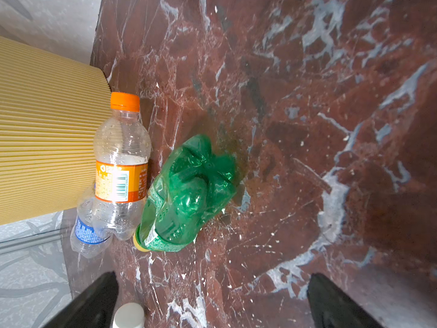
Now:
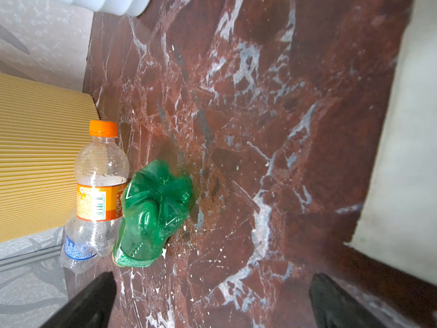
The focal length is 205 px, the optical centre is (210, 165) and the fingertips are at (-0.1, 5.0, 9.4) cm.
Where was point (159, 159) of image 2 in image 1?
[201, 135]
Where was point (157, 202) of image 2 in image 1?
[207, 180]
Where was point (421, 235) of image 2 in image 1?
out of view
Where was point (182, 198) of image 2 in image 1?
[226, 178]
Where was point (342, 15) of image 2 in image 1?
out of view
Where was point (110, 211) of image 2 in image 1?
[132, 192]
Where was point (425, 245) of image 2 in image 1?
out of view
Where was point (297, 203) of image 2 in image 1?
[387, 181]
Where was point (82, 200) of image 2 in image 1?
[103, 180]
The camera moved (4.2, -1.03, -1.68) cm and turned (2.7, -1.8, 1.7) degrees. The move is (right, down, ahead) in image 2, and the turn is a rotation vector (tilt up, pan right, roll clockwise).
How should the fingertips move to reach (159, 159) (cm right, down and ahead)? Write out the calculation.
Same point in image 1: (201, 135)
Lens distortion: small
Without the rotation = (201, 135) rotated by (-2.7, 1.8, -1.7) degrees = (207, 145)
Parallax in x = 207 - 159 = 48 px
Pixels from centre = 207 - 210 = -3 px
Depth = (focal length * move right - pixels from centre * move ahead) / parallax = (205 * 4.2 - (-3) * (-1.68)) / 48 = (861 - 5.04) / 48 = 855.96 / 48 = 17.8 cm
Right of the camera = (x - centre x) * depth / focal length = (159 - 210) * 17.8 / 205 = -4.4 cm
Down from the camera = (y - centre y) * depth / focal length = (159 - 165) * 17.8 / 205 = -0.5 cm
From the fingertips = (right, down, depth) - fingertips = (-4.4, -0.5, 17.8) - (-0.1, 5.0, 9.4) = (-4.3, -5.5, 8.4) cm
Between the fingers? no
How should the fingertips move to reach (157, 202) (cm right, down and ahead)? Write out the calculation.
Same point in image 1: (207, 180)
Lens distortion: small
Without the rotation = (207, 180) rotated by (-2.7, 1.8, -1.7) degrees = (214, 190)
Parallax in x = 214 - 157 = 57 px
Pixels from centre = 214 - 210 = 4 px
Depth = (focal length * move right - pixels from centre * move ahead) / parallax = (205 * 4.2 - 4 * (-1.68)) / 57 = (861 - (-6.72)) / 57 = 867.72 / 57 = 15.2 cm
Right of the camera = (x - centre x) * depth / focal length = (157 - 210) * 15.2 / 205 = -3.9 cm
Down from the camera = (y - centre y) * depth / focal length = (202 - 165) * 15.2 / 205 = 2.7 cm
From the fingertips = (right, down, depth) - fingertips = (-3.9, 2.7, 15.2) - (-0.1, 5.0, 9.4) = (-3.8, -2.3, 5.8) cm
Between the fingers? no
